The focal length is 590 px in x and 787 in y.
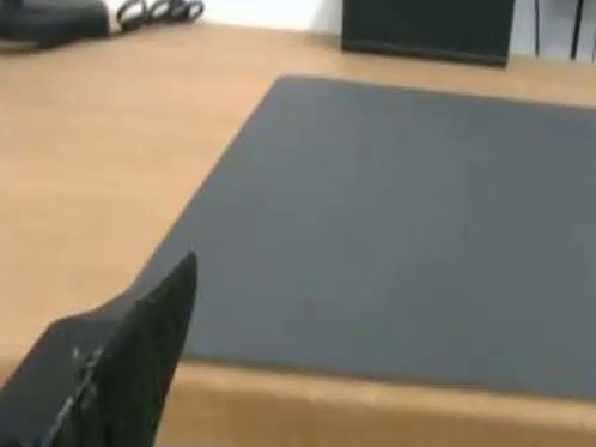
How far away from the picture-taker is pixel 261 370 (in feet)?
0.778

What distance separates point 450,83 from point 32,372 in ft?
1.907

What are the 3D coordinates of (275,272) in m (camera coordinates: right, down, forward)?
(-0.010, 0.018, 0.288)

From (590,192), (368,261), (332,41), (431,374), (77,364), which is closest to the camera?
(77,364)

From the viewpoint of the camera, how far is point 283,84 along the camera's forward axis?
0.568 metres

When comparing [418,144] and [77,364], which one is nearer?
[77,364]

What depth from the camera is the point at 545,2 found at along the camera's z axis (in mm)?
2831

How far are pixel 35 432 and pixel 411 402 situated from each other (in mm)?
169

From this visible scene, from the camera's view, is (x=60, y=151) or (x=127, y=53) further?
(x=127, y=53)

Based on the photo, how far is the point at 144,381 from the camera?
10.9 centimetres

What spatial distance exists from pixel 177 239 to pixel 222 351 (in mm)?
86

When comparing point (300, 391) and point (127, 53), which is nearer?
point (300, 391)

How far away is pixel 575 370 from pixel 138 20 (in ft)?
2.142

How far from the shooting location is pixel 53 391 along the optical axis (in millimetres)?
89

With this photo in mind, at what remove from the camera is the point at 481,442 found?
0.738ft

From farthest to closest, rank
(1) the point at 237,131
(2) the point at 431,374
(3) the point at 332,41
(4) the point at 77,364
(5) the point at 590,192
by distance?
(3) the point at 332,41 → (1) the point at 237,131 → (5) the point at 590,192 → (2) the point at 431,374 → (4) the point at 77,364

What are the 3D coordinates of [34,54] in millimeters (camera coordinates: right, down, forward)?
(-260, -124, 629)

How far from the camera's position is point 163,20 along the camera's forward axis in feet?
2.607

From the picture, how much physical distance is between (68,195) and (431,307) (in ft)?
0.722

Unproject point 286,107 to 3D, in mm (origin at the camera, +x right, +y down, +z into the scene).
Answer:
(-8, -73, 510)

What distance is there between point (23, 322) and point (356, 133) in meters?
0.271

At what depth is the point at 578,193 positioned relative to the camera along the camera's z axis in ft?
1.233

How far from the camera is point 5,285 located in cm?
28.0
